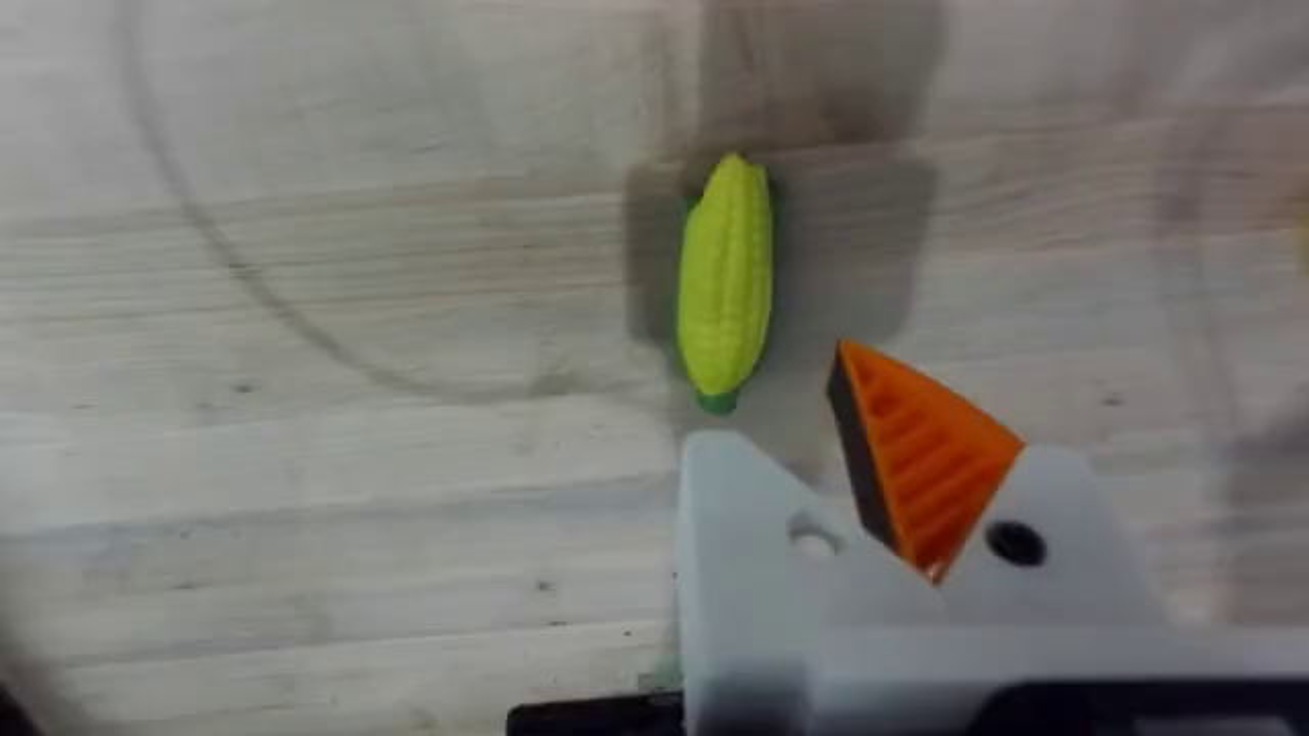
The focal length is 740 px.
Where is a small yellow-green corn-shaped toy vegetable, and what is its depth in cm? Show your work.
Location: (725, 277)
Opposite edges: (678, 284), (774, 284)
Size in the image = 774 − 678 = 96 px
Real size ≈ 3.3 cm
Depth = focal length × real size ÷ size in the image = 740 × 3.3 ÷ 96 = 25.4 cm
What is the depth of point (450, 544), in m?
0.324
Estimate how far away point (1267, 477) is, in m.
0.320
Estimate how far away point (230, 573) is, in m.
0.327
